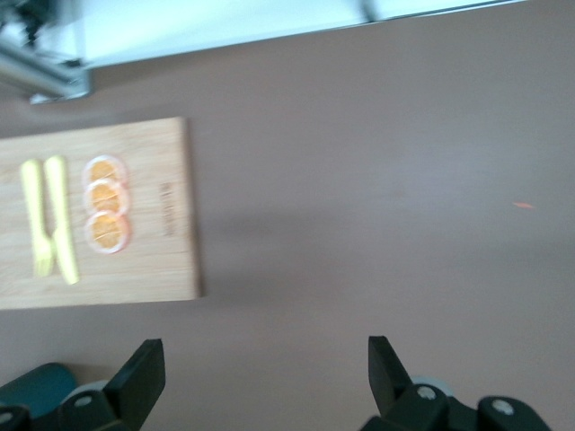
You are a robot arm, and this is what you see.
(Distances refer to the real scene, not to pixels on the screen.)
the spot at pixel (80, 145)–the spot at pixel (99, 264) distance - 6 inches.
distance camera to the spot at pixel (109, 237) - 18 inches.
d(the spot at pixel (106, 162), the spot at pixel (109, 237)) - 4 inches.
